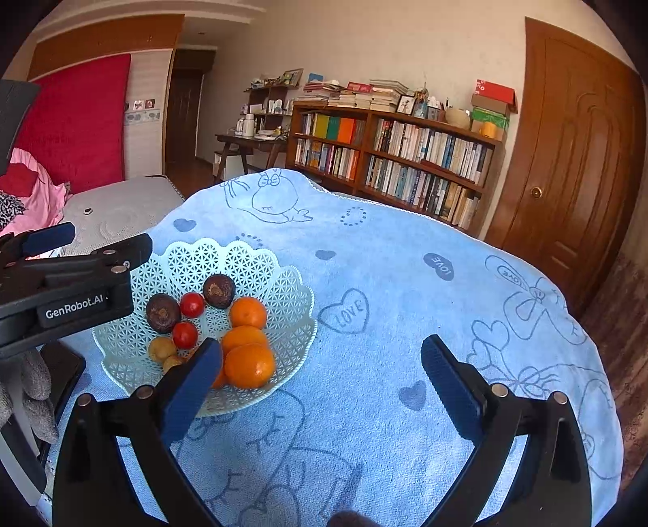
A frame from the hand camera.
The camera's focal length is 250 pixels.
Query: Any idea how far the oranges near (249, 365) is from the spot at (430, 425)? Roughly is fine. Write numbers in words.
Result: one hundred seventy-three millimetres
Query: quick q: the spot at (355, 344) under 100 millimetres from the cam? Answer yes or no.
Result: no
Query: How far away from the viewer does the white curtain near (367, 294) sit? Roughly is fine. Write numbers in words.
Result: no white curtain visible
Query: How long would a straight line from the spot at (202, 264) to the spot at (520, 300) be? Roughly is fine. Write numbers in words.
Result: five hundred thirty-six millimetres
